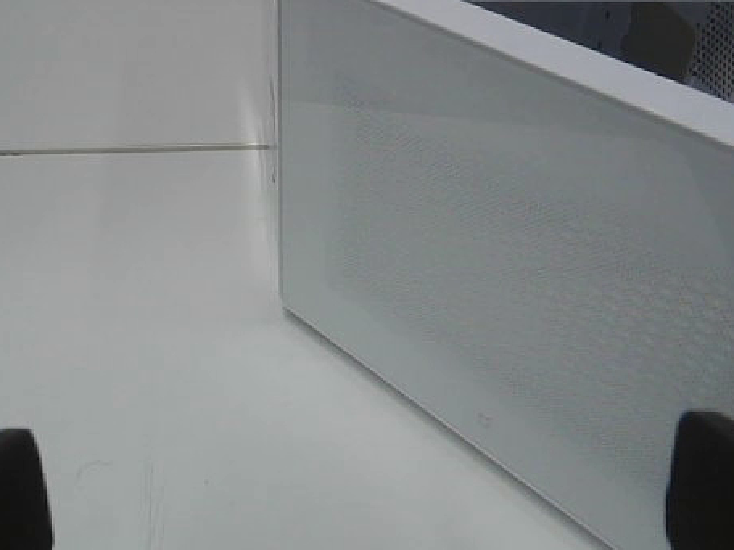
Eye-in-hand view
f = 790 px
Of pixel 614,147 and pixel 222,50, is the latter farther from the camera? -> yes
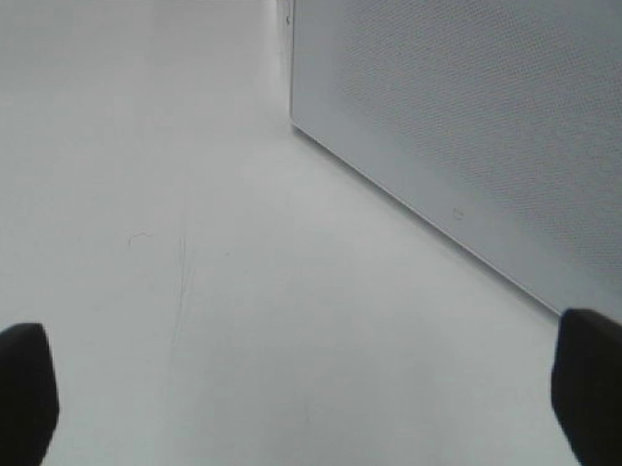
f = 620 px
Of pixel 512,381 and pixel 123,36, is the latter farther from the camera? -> yes
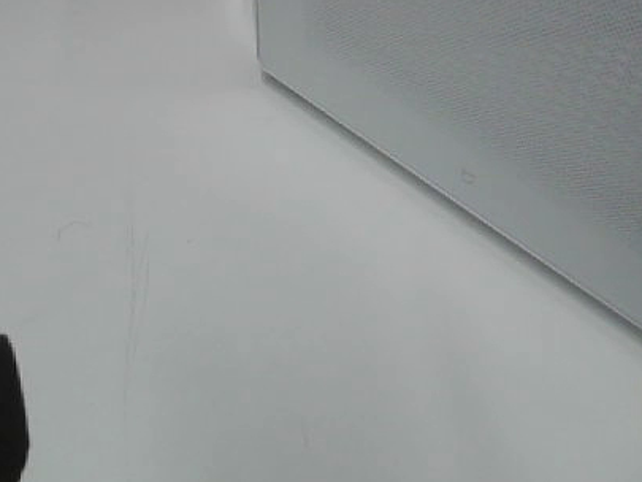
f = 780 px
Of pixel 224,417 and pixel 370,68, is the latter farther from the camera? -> yes
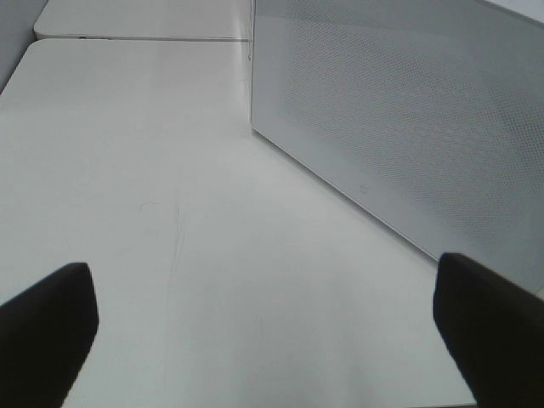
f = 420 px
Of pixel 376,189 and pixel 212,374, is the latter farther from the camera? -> no
